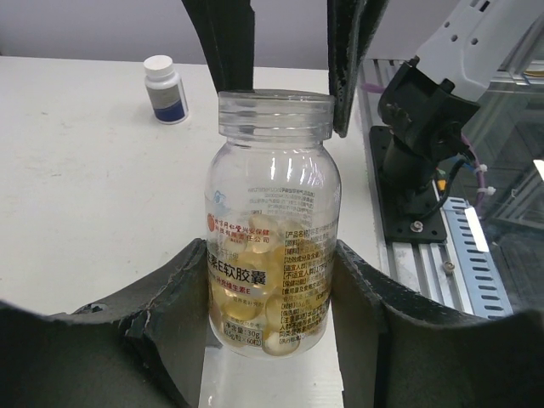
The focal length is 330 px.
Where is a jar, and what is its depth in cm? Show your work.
Position in the image: (274, 190)
Edges: (272, 90), (272, 357)
Size in the image = 357 − 90 = 267 px
Real size ≈ 9.2 cm
Depth = focal length × real size ÷ size in the image = 330 × 9.2 ÷ 267 = 11.4 cm
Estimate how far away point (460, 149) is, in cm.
33.5
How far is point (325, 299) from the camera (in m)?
0.125
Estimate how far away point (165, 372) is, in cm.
8.2
